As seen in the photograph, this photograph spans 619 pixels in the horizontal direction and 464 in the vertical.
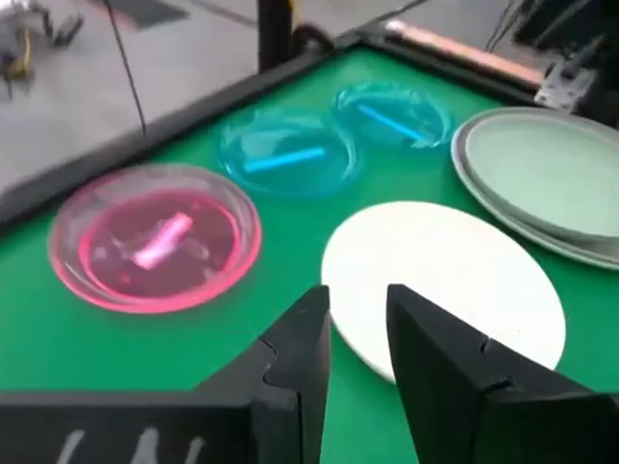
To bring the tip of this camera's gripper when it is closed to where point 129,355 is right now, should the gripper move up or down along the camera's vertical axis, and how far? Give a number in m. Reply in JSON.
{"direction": "down", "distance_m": 0.061}

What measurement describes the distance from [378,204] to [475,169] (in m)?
0.11

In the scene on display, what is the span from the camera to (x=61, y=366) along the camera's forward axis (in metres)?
0.27

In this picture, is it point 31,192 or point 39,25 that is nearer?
point 31,192

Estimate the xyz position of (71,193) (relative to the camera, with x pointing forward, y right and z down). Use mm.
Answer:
(364, -206, -33)

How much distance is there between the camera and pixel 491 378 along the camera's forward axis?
6.0 centimetres

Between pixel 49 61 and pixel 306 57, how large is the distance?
7.834 ft

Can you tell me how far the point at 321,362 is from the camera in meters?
0.08

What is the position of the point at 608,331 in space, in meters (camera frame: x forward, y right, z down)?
(0.333, 0.244, 0.082)

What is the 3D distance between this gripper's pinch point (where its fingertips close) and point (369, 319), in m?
0.21

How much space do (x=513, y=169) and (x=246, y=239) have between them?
12.68 inches

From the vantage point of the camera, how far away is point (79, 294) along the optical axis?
0.29 m

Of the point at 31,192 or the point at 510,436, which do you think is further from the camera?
the point at 31,192

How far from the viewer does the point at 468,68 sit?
0.67 metres

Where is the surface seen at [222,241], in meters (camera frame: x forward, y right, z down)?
(0.354, -0.073, 0.008)

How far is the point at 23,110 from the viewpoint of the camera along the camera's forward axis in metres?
2.00

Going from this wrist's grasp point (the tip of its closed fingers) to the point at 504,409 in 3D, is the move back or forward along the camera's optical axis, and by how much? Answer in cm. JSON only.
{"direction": "back", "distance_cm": 5.8}

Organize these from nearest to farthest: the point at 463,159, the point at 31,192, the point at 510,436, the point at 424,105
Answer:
the point at 510,436
the point at 31,192
the point at 463,159
the point at 424,105

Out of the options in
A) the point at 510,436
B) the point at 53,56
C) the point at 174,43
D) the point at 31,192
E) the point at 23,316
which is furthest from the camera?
the point at 174,43

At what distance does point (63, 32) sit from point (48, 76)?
1.772ft

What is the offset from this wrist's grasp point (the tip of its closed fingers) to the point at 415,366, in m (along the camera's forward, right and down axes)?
(-0.028, 0.009, 0.006)

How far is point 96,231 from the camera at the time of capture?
1.123 ft

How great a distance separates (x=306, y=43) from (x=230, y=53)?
2341 mm

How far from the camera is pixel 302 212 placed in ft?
1.30

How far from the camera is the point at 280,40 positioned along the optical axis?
1720 millimetres

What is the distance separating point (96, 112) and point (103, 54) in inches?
26.88

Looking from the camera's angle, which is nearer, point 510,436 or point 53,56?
point 510,436
